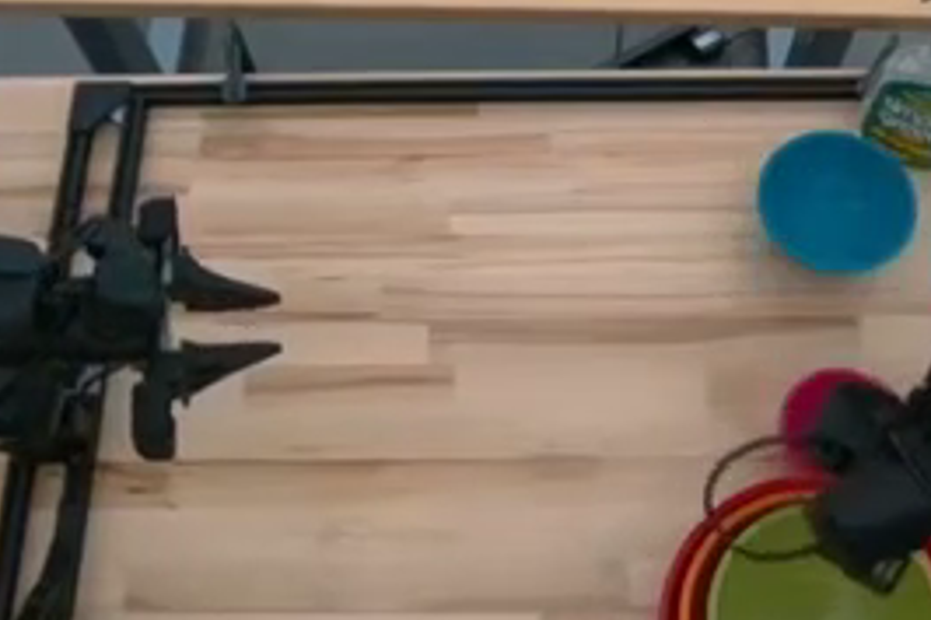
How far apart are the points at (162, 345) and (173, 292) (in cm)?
4.6
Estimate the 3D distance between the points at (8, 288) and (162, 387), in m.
0.117
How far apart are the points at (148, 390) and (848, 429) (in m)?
0.477
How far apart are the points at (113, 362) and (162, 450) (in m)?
0.073
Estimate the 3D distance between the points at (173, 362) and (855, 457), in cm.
47.5
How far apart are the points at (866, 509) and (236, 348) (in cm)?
43.6
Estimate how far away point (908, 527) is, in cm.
67.1
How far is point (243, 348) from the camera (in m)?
0.792
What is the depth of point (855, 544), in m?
0.666
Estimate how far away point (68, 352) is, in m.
0.758
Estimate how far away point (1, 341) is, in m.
0.716
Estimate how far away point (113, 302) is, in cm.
71.4
